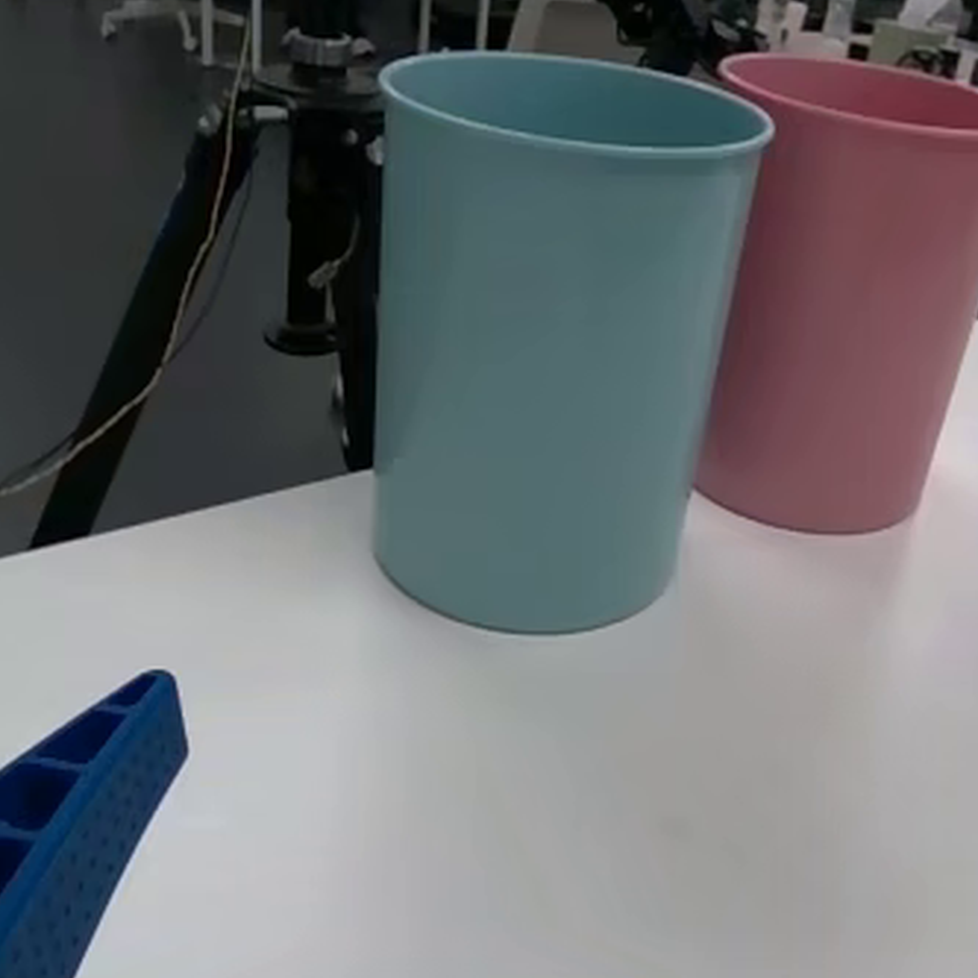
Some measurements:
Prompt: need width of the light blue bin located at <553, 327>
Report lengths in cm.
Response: 14.4cm

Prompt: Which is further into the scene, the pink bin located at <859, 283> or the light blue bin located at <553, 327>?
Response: the pink bin

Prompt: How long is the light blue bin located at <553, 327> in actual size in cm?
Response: 26.8cm

